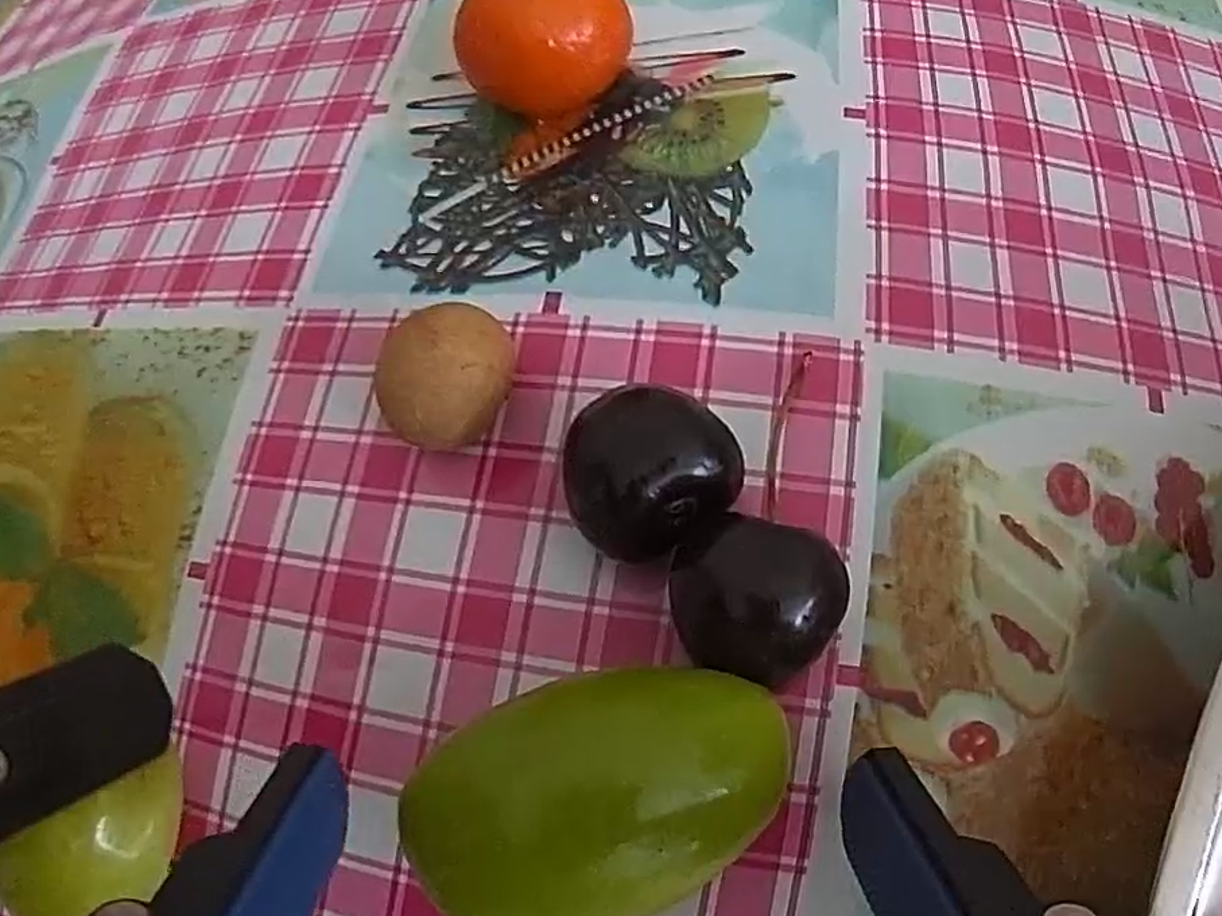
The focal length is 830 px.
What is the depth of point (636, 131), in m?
0.17
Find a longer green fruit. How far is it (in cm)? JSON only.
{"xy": [593, 804], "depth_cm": 10.3}
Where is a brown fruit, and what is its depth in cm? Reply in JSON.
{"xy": [445, 373], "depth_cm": 13.6}
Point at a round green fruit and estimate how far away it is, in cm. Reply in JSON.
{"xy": [88, 852], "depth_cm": 11.4}
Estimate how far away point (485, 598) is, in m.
0.15
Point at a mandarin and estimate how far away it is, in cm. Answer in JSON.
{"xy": [546, 37], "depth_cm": 15.3}
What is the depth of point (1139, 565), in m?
0.13
